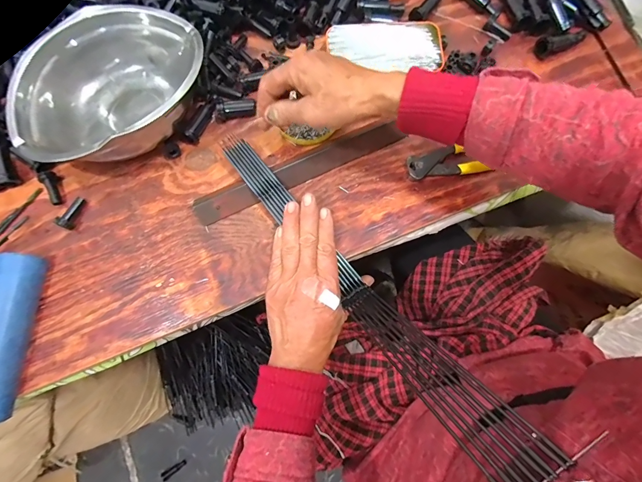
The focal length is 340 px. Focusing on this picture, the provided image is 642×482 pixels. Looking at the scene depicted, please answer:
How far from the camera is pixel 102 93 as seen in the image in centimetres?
43.7

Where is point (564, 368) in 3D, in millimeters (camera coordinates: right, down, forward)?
(278, 145, 380)

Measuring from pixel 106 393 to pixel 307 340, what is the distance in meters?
0.655

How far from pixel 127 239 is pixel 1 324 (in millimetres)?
140

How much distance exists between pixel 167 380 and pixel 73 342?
0.692 m

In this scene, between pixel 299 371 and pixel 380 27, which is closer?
pixel 299 371

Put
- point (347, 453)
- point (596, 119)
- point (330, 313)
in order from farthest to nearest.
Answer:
point (347, 453) → point (330, 313) → point (596, 119)

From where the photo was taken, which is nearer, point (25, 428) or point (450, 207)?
point (450, 207)

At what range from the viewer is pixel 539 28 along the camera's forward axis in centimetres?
43.3

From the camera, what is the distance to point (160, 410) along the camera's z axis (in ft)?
3.385

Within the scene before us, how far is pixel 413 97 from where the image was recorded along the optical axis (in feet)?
0.913

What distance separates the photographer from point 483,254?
517mm

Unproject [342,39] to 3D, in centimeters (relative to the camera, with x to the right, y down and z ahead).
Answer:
(2.8, -25.5, 42.5)

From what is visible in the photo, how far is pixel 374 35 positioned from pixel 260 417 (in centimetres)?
45.6

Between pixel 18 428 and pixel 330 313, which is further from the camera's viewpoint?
pixel 18 428

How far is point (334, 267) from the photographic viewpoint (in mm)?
356

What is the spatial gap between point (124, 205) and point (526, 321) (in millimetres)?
560

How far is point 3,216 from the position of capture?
0.397 meters

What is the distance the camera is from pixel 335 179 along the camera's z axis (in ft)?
1.315

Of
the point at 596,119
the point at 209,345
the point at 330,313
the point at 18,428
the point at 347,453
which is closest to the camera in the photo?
the point at 596,119

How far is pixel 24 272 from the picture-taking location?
0.365 metres

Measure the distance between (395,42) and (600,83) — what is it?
274 mm

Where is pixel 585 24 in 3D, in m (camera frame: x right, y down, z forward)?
(0.351, -0.288, 0.437)
